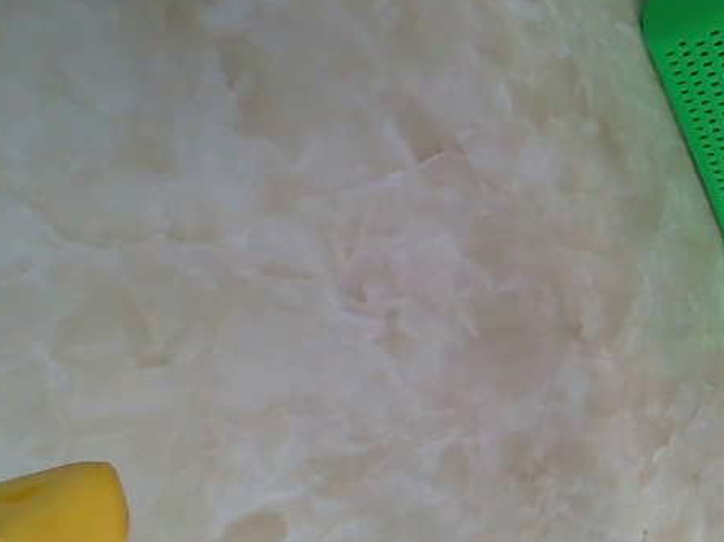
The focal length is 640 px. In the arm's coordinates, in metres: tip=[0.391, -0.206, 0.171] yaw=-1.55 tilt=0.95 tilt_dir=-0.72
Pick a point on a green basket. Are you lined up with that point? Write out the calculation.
Green basket: pixel (721, 50)
Spot straight below the gripper: (114, 437)
Error right in the picture: about 0.319 m
Error up in the picture: about 0.230 m
Picture right, in the arm's axes = (cos(yaw), sin(yaw)) = (cos(-1.55), sin(-1.55)) = (0.021, -1.000)
Picture up, in the arm's axes = (-sin(yaw), cos(yaw)) = (1.000, 0.021)
Move = error right * picture right + error up * picture up = 0.319 * (0.021, -1.000) + 0.230 * (1.000, 0.021) = (0.237, -0.314) m
Goal = tip + move = (0.391, -0.206) + (0.237, -0.314) = (0.628, -0.520) m
Distance to move = sqrt(0.237^2 + (-0.314)^2) = 0.393 m
Lined up (within 0.02 m)? 0.393 >= 0.02, so no
